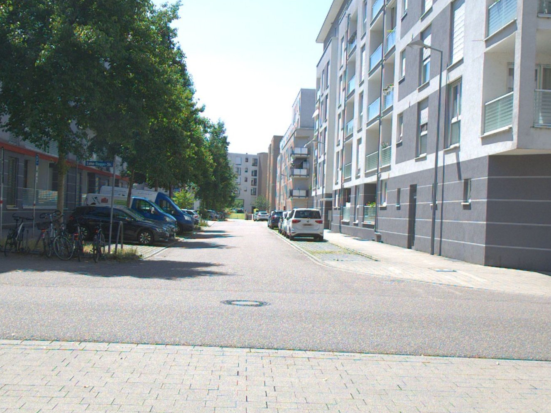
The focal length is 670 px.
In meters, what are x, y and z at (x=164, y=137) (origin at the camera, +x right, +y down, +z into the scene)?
(-5.27, -3.12, 31.81)

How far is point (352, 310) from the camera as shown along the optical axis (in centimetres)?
980

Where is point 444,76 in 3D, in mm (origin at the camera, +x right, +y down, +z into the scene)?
(6166, -4499, 24553)

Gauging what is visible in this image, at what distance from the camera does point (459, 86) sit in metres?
23.3

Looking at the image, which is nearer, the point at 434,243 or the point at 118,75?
the point at 118,75

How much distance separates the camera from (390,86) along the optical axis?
3345 cm

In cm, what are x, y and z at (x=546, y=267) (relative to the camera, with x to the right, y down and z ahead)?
(749, 160, 1859)

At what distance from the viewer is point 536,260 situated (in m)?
18.8

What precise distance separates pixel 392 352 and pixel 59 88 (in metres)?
14.2

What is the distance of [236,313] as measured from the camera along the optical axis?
9.14 m

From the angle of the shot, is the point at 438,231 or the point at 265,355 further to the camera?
the point at 438,231

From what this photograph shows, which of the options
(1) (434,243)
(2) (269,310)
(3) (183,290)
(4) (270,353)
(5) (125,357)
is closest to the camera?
(5) (125,357)

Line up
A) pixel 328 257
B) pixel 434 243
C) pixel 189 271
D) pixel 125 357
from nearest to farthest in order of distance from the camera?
pixel 125 357
pixel 189 271
pixel 328 257
pixel 434 243

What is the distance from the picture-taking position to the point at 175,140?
31.9 metres

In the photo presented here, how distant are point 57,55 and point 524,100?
40.9 ft

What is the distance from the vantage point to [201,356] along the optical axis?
6737 millimetres

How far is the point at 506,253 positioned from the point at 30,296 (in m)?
13.7

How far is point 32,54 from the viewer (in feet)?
60.5

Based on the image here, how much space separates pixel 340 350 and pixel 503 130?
13.3 meters

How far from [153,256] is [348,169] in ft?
84.2

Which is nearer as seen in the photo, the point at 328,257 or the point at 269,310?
the point at 269,310

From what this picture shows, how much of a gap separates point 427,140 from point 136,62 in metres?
12.0

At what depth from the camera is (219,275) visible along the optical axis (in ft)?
50.5
